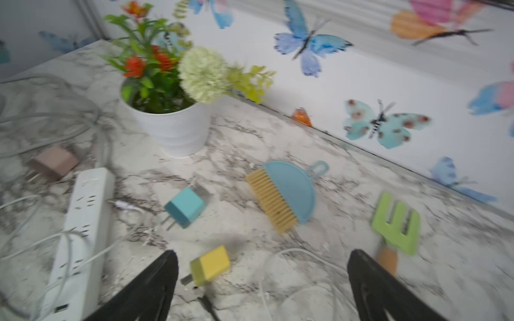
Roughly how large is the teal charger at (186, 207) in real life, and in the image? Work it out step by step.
Physical size ≈ 4.5 cm
Endpoints: (175, 196), (196, 218)
Apparent size = sqrt((196 - 175)^2 + (218 - 196)^2) = 30 px
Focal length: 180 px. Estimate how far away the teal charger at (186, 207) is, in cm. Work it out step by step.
Distance from the camera = focal length * physical size / apparent size = 180 * 4.5 / 30 = 27.0 cm
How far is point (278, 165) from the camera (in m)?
0.350
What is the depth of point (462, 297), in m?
0.263
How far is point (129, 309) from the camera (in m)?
0.064
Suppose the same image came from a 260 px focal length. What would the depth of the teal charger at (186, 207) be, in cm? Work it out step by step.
Distance from the camera = focal length * physical size / apparent size = 260 * 4.5 / 30 = 39.0 cm
